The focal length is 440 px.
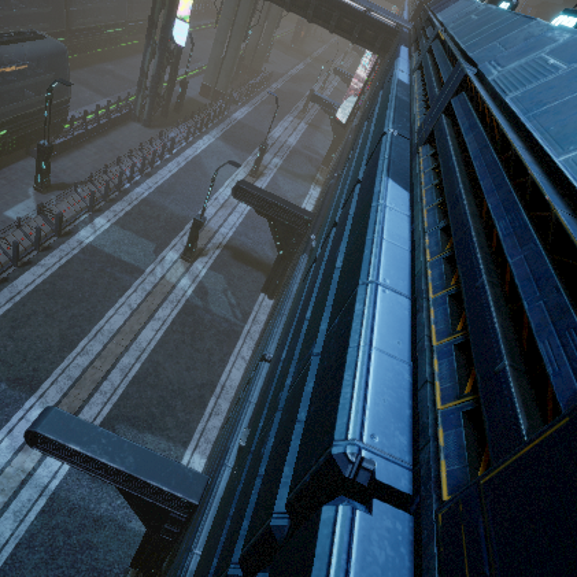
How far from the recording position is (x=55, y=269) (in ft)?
58.1

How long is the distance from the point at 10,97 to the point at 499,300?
25256 mm

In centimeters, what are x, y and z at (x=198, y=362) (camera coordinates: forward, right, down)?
(1715, -347, 276)

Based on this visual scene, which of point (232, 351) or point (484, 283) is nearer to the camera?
point (484, 283)

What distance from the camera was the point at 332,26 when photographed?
885 inches

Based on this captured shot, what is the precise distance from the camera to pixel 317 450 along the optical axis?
8.70ft

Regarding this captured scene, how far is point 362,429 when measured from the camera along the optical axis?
244 cm

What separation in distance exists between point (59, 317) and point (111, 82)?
84.9 ft

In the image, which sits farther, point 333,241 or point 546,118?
point 333,241

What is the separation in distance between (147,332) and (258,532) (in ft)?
49.3

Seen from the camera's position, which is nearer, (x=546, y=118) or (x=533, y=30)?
(x=546, y=118)

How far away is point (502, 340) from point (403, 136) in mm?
5620

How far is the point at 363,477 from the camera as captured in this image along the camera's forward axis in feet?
7.59

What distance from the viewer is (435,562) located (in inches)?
74.3

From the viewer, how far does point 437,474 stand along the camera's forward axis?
2.20 meters

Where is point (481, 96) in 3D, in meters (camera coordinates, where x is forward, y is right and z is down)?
(4.11, 1.88, -1.88)

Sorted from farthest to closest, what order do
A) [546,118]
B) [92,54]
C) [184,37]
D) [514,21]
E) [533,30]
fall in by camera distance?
1. [92,54]
2. [184,37]
3. [514,21]
4. [533,30]
5. [546,118]

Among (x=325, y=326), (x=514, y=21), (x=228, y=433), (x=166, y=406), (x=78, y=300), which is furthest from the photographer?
(x=78, y=300)

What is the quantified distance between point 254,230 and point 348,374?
22575 mm

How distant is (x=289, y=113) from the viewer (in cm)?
4164

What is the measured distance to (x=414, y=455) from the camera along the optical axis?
7.96 feet

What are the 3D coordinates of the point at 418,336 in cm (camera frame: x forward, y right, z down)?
(307, 91, 32)

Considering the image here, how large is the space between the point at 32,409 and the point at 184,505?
7494mm
